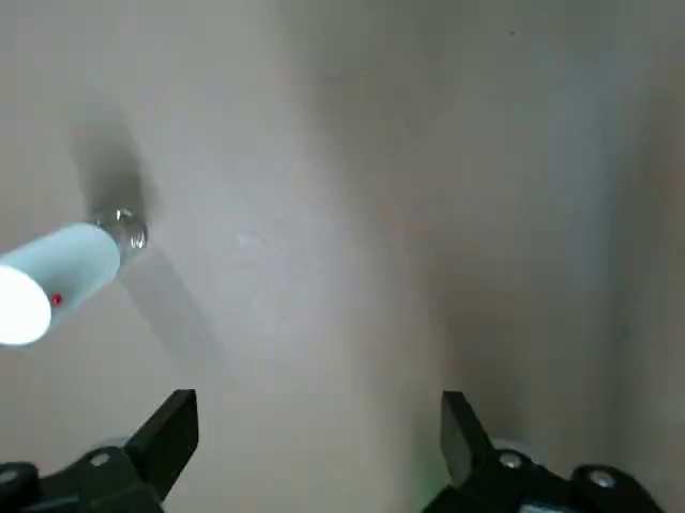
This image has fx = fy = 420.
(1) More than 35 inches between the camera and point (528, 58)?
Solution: no
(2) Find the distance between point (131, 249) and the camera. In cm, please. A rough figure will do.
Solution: about 42 centimetres
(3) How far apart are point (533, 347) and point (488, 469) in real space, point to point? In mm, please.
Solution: about 492 millimetres
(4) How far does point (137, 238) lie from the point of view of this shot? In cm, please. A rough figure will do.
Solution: about 43 centimetres
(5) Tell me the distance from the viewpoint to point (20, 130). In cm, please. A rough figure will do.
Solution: about 40 centimetres
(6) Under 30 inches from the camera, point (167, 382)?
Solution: yes
